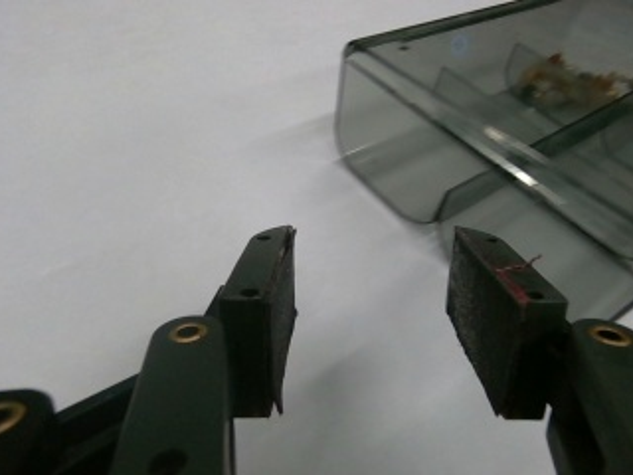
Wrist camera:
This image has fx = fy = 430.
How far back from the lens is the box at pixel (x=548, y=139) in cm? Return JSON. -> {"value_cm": 17.2}
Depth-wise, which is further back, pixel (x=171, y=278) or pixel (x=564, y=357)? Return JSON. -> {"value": "pixel (x=171, y=278)"}
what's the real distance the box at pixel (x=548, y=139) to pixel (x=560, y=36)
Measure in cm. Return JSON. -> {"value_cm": 12.2}
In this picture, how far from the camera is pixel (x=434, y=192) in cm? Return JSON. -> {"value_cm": 15.0}
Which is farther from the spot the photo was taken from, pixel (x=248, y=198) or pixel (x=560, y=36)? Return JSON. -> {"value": "pixel (x=560, y=36)"}
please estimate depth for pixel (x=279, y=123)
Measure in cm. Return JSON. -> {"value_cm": 20.2}
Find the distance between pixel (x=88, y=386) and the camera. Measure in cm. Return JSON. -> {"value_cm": 11.9}
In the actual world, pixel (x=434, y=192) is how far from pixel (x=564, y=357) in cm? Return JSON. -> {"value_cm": 9.0}
